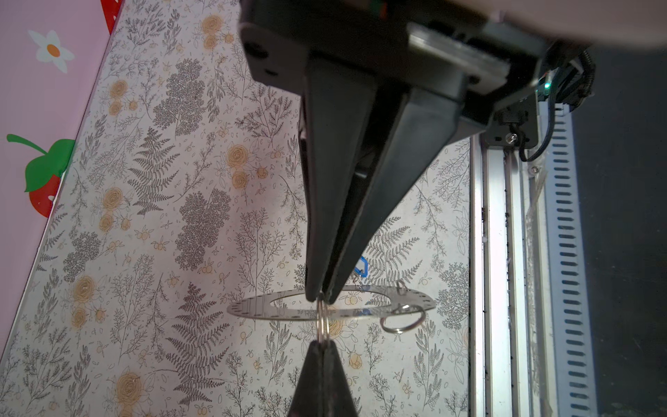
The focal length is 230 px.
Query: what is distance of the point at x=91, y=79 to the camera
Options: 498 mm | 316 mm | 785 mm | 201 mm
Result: 498 mm
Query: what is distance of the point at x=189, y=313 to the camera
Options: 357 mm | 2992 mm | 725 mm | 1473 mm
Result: 357 mm
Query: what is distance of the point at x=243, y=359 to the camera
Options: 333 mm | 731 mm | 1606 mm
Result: 333 mm
